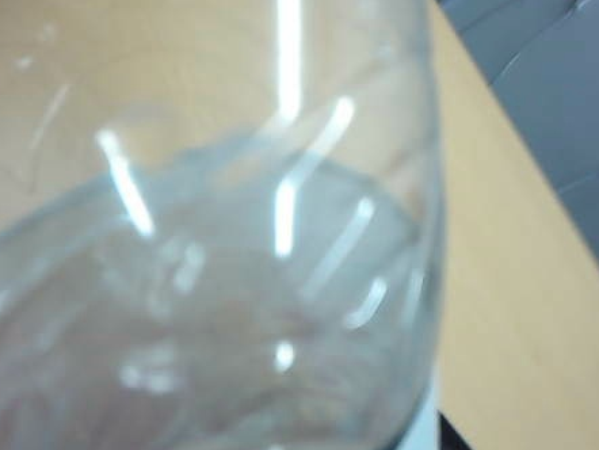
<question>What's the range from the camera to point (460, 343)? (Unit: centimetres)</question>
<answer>Close to 34 centimeters.</answer>
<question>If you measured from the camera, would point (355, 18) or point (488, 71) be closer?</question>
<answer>Pretty sure it's point (355, 18).</answer>
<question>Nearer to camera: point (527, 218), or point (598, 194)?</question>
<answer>The nearer one is point (527, 218).</answer>
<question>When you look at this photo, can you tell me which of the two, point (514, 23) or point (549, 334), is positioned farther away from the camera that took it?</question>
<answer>Point (514, 23).</answer>
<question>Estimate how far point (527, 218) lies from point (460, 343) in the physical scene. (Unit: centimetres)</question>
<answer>Just about 17 centimeters.</answer>
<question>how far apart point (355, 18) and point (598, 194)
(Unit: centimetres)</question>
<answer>137 centimeters or so.</answer>
